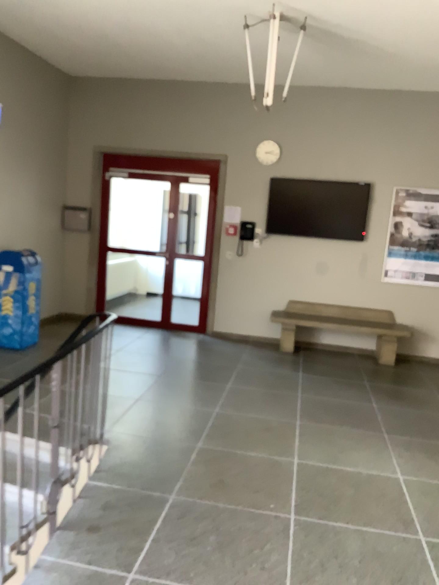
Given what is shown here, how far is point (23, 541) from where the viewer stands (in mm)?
2207

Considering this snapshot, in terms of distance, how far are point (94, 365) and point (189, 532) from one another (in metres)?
1.03

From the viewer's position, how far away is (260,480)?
121 inches

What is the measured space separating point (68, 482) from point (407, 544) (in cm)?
182

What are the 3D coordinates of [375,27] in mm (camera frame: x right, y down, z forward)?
(1349, -2234, 4262)

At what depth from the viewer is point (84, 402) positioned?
2.81m

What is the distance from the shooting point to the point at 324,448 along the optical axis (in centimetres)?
359

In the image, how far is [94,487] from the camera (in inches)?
113

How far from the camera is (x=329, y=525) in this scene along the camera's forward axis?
8.79 feet

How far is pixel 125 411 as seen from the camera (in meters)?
3.96

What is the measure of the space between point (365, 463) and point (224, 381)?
5.90 feet

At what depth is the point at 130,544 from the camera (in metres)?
2.40

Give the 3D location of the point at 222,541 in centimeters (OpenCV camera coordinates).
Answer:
(2, 128, 247)

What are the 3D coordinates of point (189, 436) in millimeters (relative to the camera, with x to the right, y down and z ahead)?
(-211, 1100, 3611)

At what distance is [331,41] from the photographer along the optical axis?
469 cm
